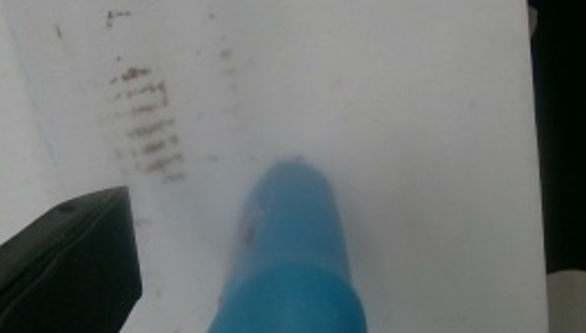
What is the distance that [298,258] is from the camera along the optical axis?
16.4 centimetres

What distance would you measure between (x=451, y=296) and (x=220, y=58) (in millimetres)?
218

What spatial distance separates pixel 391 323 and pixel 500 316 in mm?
77

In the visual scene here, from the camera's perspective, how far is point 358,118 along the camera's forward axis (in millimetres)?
297

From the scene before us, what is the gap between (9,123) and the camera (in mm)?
297

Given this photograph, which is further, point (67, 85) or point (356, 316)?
point (67, 85)

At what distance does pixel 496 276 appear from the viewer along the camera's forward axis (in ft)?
1.053

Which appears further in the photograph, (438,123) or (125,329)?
(125,329)

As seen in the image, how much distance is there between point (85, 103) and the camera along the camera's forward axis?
0.295 metres

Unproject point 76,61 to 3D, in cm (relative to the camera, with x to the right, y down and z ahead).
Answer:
(-12.6, -6.2, 28.9)

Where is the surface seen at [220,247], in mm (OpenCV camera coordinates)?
(-46, 52, 315)

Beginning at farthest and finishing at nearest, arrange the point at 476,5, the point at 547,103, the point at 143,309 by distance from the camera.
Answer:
1. the point at 547,103
2. the point at 143,309
3. the point at 476,5

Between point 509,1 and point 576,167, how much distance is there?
0.560 ft

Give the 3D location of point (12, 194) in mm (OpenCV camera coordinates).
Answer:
(-173, 17, 307)

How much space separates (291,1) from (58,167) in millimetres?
174

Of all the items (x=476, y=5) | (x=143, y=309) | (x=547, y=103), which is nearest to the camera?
(x=476, y=5)

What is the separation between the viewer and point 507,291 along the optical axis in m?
0.323

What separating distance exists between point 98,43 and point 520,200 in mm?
280

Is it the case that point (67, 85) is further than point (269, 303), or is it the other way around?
point (67, 85)

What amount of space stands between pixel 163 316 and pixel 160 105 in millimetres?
140

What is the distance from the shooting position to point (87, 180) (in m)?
0.305

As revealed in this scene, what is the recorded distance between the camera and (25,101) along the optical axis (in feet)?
0.966

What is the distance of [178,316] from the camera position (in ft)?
1.068
